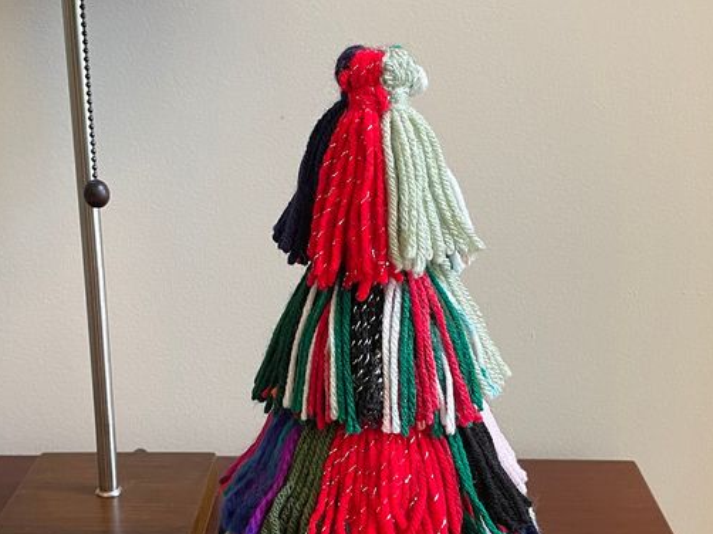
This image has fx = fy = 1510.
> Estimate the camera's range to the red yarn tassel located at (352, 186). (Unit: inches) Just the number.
24.6
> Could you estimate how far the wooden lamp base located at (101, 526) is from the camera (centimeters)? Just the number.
83.3
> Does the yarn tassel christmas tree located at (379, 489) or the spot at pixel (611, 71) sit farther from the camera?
spot at pixel (611, 71)
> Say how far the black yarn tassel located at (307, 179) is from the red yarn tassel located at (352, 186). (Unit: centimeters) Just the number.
3.2
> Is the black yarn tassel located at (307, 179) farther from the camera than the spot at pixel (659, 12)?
No
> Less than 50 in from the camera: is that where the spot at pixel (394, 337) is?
Yes
